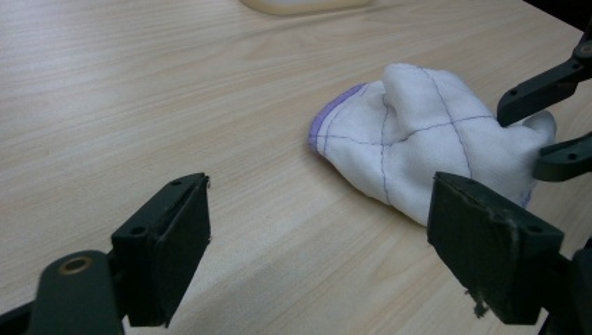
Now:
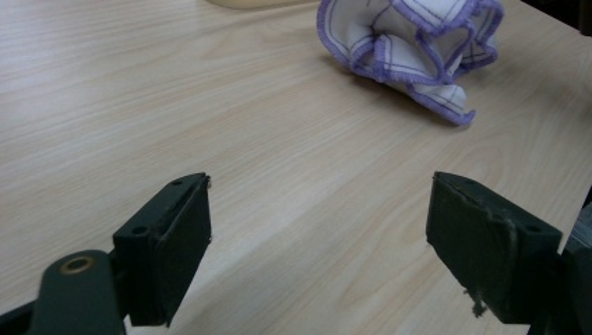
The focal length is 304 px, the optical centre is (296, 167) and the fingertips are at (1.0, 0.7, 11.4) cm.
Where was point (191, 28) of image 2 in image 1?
[234, 32]
